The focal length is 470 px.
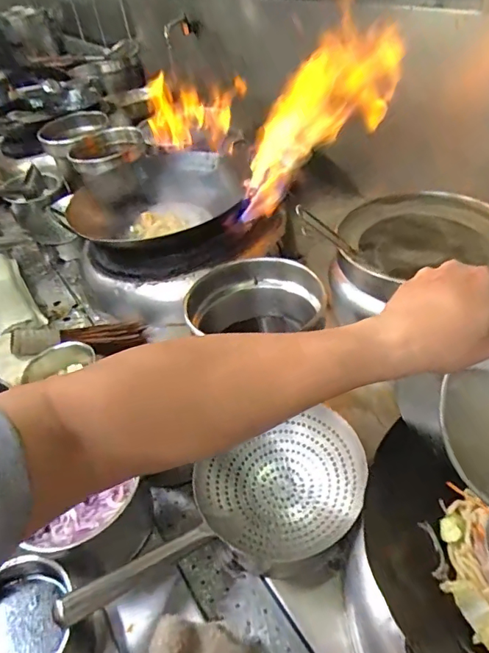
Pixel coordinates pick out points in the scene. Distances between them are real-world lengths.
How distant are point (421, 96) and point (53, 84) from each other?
47.74 inches

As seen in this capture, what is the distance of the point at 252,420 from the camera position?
0.30m

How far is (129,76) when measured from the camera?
160.1 cm

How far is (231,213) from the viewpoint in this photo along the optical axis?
0.96 meters

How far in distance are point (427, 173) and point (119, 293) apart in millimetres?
772

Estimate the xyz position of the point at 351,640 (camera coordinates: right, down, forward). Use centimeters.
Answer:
(12.8, 37.4, 56.5)

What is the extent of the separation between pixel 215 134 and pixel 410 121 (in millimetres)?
444

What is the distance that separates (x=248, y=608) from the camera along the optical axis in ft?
1.91

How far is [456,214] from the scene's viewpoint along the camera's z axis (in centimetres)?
87.0

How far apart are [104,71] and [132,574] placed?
147.7cm

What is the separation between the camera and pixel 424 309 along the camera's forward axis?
33.5cm

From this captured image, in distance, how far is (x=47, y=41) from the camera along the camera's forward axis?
65.24 inches

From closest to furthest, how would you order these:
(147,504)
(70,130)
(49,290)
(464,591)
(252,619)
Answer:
1. (464,591)
2. (252,619)
3. (147,504)
4. (49,290)
5. (70,130)

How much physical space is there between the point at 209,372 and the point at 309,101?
708 millimetres

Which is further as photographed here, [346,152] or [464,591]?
[346,152]

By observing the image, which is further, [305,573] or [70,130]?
[70,130]

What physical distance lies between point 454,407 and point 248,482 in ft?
1.00

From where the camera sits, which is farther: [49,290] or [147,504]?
[49,290]

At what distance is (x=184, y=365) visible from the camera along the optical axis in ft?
1.00

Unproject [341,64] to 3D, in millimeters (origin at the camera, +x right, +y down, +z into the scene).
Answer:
(165, -445, 799)

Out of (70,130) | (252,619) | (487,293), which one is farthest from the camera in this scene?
(70,130)

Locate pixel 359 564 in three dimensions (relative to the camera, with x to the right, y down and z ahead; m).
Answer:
(0.142, 0.295, 0.588)

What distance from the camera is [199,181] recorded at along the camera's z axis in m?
1.10
